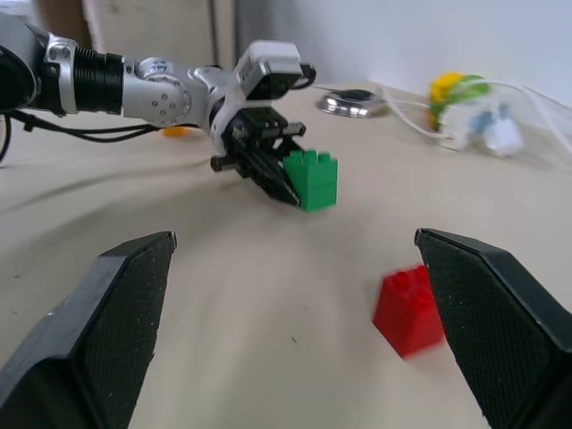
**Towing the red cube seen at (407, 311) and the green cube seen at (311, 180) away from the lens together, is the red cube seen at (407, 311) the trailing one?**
Yes.

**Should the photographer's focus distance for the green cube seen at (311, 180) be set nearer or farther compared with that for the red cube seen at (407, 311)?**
Farther.

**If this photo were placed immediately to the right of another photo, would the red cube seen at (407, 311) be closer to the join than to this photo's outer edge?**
No.

